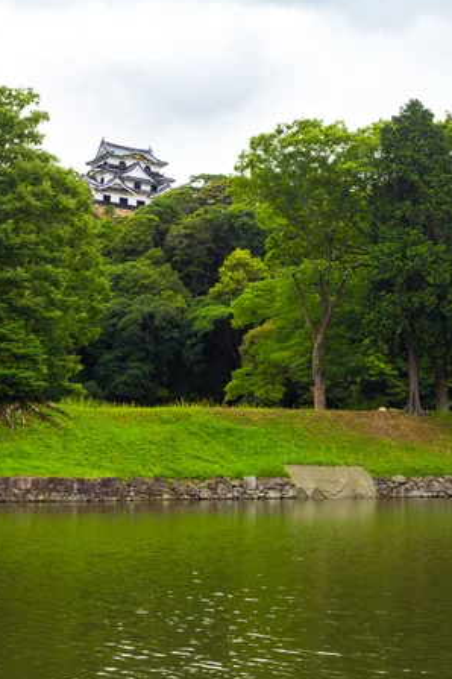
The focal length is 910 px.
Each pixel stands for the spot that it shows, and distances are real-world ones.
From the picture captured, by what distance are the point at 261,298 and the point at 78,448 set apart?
18028 millimetres

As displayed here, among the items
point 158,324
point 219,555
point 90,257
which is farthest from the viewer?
point 158,324

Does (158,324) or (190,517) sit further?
(158,324)

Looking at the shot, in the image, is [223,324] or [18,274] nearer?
[18,274]

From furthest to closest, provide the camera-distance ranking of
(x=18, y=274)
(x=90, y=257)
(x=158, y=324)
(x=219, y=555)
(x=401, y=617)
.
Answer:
(x=158, y=324), (x=90, y=257), (x=18, y=274), (x=219, y=555), (x=401, y=617)

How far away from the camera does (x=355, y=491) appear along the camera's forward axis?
34.4m

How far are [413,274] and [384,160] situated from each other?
5.49 meters

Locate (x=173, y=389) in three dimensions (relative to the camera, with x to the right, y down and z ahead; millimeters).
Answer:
(-3797, 3621, 65947)

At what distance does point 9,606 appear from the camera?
12.5 meters

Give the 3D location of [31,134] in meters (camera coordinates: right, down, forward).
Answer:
(-8.25, -8.67, 38.00)

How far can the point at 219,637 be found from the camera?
11045 millimetres

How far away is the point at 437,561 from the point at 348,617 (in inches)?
225

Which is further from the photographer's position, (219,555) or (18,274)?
(18,274)

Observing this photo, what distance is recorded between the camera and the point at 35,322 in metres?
36.3

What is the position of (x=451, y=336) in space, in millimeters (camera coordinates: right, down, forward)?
(9670, -136, 38985)

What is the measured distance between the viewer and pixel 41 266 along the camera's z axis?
1417 inches

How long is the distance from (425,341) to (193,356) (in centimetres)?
2622

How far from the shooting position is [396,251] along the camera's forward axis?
129 ft

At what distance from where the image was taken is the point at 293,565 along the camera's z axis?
54.1ft

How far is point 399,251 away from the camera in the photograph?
1547 inches

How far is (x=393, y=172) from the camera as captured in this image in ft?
131

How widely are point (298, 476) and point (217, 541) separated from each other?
47.1 ft

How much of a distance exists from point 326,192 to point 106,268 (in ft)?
82.3
